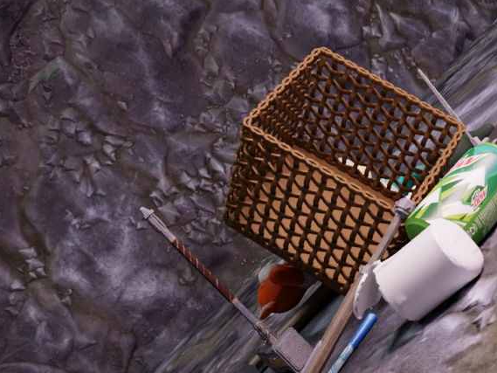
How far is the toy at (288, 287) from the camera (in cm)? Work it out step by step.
Edges: (285, 261), (285, 312)
Real span across the view ≈ 8.9 cm
Span in pixels = 312 - 261 = 51 px
Focal length ≈ 800 px
Depth = focal length · real span / span in pixels = 800 · 8.9 / 51 = 139.6 cm
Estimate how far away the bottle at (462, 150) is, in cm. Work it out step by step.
Edges: (437, 176), (493, 125)
Real span across the view ≈ 13.2 cm
Span in pixels = √((493 - 437)² + (176 - 125)²) = 76 px
Depth = focal length · real span / span in pixels = 800 · 13.2 / 76 = 138.9 cm
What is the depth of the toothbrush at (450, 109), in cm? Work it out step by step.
Edges: (416, 70), (478, 145)
Real span across the view ≈ 16.5 cm
Span in pixels = √((478 - 416)² + (145 - 70)²) = 97 px
Depth = focal length · real span / span in pixels = 800 · 16.5 / 97 = 136.1 cm
